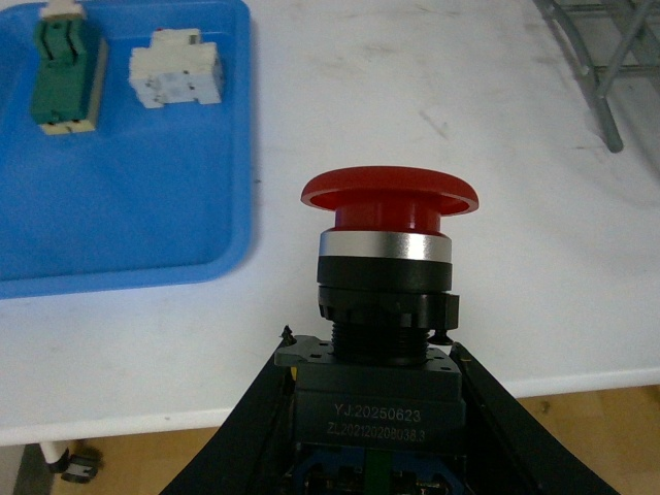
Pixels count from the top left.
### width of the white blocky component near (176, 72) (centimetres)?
I'd estimate 8.0 cm.

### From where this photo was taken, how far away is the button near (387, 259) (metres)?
Looks like 0.077 m.

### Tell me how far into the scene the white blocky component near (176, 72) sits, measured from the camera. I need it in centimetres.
Roughly 36.9 cm from the viewpoint.

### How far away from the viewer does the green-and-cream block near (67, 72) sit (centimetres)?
Its depth is about 37.2 cm.

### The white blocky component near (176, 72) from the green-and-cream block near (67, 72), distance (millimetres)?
About 102 mm.

